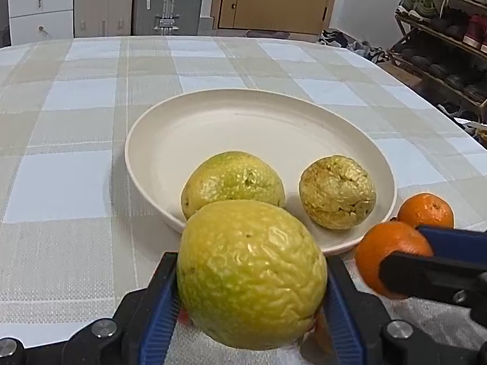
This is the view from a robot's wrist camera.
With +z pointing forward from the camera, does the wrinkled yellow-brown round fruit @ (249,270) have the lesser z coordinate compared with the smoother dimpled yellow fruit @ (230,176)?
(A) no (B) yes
B
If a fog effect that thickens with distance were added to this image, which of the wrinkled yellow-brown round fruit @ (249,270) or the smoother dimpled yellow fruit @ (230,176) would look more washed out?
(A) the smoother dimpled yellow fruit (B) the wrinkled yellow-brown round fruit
A
